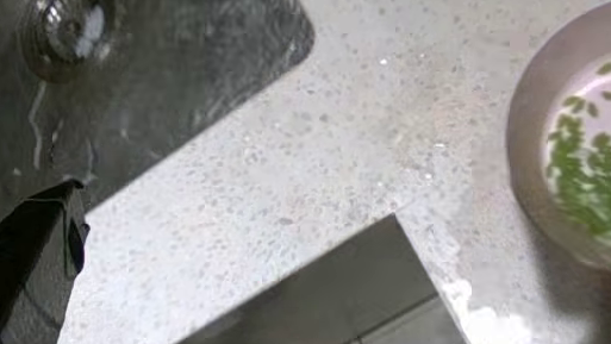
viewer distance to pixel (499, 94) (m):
0.385
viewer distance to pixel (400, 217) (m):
0.397
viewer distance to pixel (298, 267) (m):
0.415
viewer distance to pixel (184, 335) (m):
0.437
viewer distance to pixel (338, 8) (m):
0.425
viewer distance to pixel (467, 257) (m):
0.380
